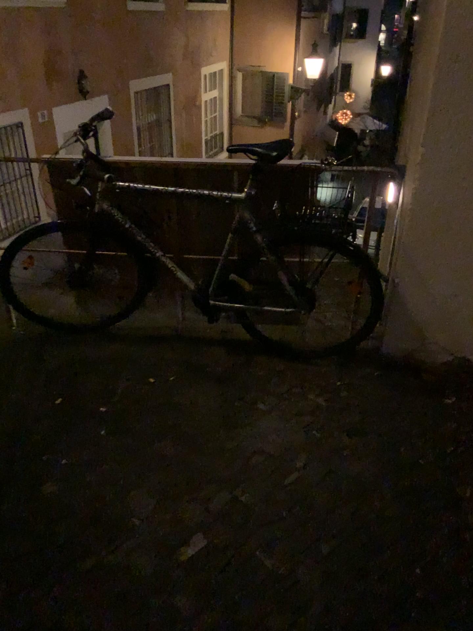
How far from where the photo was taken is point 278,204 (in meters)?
2.16

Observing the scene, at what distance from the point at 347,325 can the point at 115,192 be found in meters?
1.34

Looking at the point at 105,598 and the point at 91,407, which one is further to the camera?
the point at 91,407

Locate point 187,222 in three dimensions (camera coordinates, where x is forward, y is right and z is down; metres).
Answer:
(2.50, -0.23, -0.42)

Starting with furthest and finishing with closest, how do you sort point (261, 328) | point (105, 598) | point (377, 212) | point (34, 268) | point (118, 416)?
point (377, 212) → point (261, 328) → point (34, 268) → point (118, 416) → point (105, 598)

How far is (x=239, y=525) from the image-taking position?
5.65 ft

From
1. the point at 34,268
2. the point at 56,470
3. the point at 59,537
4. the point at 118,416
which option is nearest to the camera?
the point at 59,537

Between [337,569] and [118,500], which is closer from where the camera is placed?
[337,569]

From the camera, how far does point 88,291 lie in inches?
107

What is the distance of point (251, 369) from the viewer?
2.49 metres

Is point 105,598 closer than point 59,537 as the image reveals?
Yes

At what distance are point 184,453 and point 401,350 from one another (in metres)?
1.15

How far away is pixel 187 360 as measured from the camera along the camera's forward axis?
101 inches

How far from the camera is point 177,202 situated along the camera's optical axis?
2.44 meters

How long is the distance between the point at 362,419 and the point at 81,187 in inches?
63.4

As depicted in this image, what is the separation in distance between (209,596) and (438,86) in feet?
6.26

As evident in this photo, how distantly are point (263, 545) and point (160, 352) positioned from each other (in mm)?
1209

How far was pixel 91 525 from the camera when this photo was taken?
1720 millimetres

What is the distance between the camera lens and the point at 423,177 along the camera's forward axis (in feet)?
6.87

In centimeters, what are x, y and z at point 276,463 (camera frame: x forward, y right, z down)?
(196, 15, 58)

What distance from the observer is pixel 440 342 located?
7.68 feet

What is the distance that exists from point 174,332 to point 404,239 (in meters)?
1.25

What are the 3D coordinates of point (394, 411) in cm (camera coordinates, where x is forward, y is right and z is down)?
(223, 68, 44)
